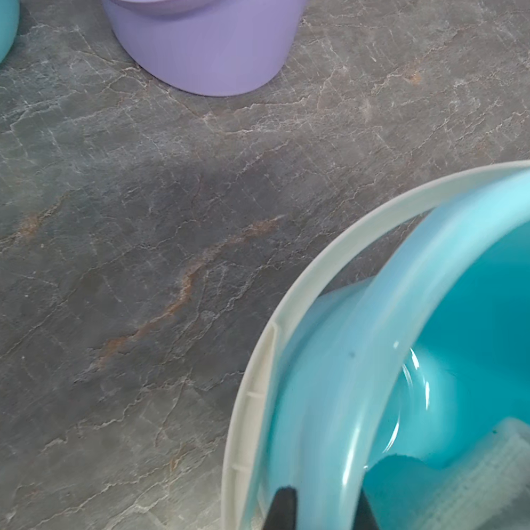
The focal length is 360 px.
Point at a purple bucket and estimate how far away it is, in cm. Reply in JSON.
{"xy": [210, 38], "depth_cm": 25.0}
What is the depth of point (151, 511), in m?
0.240
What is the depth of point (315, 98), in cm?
34.5
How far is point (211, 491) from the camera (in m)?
0.252
